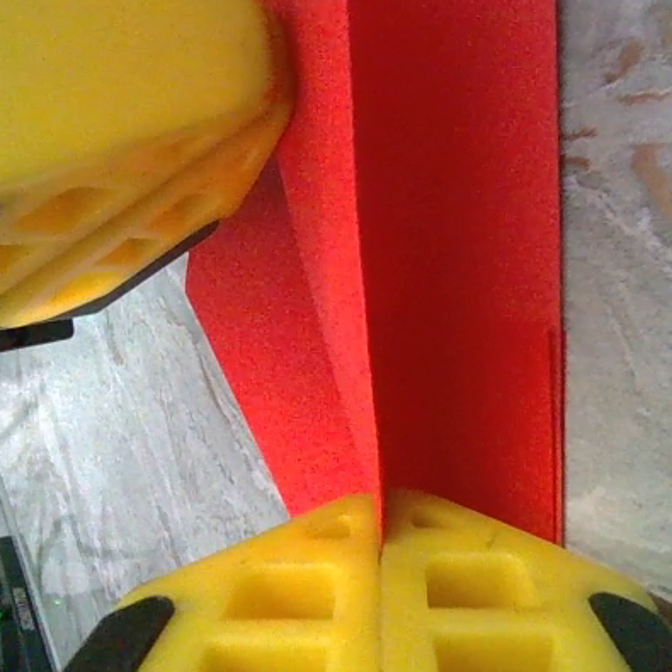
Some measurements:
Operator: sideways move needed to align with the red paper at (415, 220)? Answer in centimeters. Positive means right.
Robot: 0.5
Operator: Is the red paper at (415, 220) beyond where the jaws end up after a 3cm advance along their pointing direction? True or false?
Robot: false
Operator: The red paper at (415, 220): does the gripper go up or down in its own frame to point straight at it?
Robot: up
